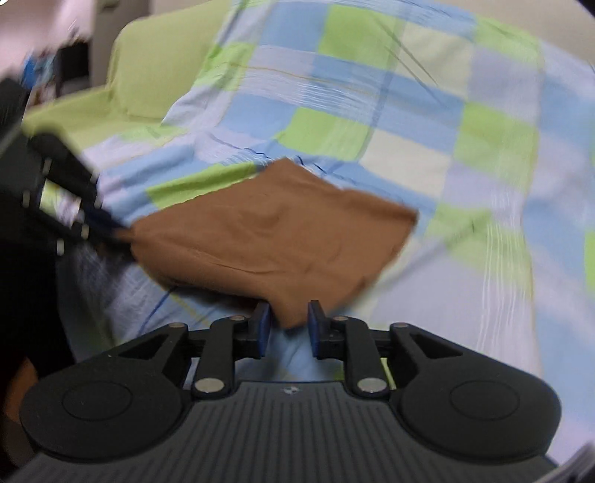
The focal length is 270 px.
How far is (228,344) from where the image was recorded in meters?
0.075

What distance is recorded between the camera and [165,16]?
27.94 inches

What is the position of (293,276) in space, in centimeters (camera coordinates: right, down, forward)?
(0.1, 3.0, 21.2)

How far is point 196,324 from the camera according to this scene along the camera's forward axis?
0.184m

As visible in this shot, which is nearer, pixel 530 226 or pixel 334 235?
pixel 334 235

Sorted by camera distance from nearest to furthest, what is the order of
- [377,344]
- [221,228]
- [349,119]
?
1. [377,344]
2. [221,228]
3. [349,119]

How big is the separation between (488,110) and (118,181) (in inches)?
25.88

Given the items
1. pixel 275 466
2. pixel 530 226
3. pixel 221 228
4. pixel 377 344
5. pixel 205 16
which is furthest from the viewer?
pixel 205 16

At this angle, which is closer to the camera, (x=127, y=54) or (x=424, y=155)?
(x=424, y=155)

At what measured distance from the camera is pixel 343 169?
43.5cm

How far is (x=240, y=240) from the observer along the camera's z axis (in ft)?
0.797

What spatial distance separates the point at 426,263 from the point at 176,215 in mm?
265

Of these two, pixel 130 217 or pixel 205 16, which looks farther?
pixel 205 16

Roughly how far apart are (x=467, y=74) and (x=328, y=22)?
0.325 meters

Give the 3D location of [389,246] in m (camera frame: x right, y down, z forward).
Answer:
(0.104, 0.009, 0.284)

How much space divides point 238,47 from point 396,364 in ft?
2.421

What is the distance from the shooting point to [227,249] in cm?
22.9

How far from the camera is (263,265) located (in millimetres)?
222

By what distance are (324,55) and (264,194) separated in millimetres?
409

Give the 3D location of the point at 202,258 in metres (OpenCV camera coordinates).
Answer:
(-0.067, 0.016, 0.203)

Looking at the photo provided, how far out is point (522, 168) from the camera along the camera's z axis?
0.375 meters

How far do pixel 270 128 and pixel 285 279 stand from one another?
442 mm

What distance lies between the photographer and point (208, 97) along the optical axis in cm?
58.8
